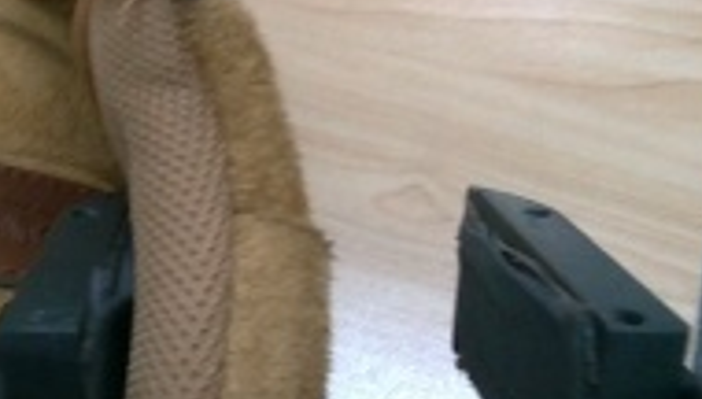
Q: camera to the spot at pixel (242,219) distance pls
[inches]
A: Somewhere near 3 in.
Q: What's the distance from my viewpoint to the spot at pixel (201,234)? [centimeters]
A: Approximately 8 cm.
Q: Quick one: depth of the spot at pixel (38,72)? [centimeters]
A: It's roughly 13 cm from the lens.
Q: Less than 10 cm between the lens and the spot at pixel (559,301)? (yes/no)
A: Yes
